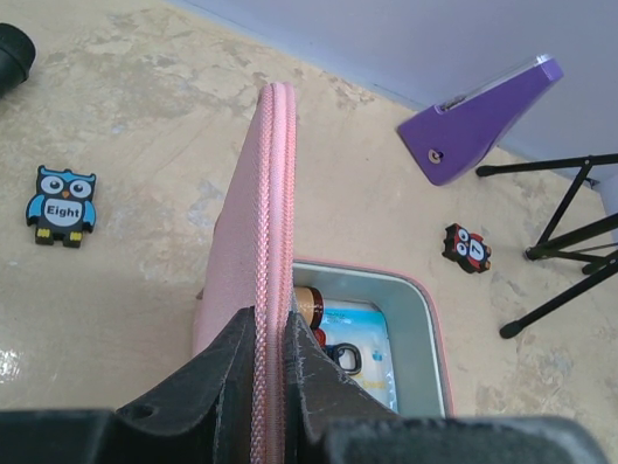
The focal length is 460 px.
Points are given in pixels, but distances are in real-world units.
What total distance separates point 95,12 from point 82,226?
27.0cm

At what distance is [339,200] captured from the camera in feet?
1.869

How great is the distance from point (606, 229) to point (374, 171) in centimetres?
31.1

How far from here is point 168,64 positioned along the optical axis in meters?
0.528

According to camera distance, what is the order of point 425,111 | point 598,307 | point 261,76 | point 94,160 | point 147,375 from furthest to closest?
point 598,307 → point 425,111 → point 261,76 → point 94,160 → point 147,375

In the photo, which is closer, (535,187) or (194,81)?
(194,81)

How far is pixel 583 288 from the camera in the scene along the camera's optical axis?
0.557 m

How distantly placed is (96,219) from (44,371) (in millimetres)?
140

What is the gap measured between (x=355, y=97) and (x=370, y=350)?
36.5 cm

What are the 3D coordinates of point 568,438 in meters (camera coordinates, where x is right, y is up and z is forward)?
(0.019, -0.015, 0.033)

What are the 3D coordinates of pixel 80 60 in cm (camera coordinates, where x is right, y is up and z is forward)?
(-24.2, 18.1, 47.4)

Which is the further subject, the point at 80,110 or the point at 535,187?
the point at 535,187

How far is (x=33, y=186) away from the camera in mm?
402

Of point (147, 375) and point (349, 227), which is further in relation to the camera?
point (349, 227)

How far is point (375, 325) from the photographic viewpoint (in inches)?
19.81

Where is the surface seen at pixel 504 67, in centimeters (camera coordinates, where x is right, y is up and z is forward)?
(29.0, 24.5, 68.8)

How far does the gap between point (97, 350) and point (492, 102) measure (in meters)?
0.522

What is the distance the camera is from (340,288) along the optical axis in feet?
1.531

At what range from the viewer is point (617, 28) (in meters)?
0.629

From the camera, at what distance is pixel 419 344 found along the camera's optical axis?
46.1 centimetres

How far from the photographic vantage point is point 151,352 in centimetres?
39.6

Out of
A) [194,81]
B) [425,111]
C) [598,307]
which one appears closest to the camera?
[194,81]

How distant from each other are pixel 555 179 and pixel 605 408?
0.396m
